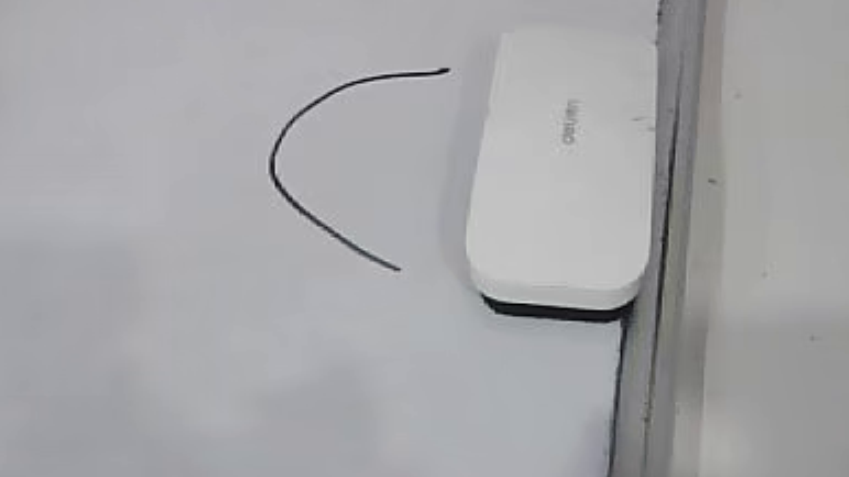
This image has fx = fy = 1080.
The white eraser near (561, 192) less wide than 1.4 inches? No
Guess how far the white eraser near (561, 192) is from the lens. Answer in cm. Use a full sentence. The range from the camera to the white eraser near (561, 192) is 38.2 centimetres.
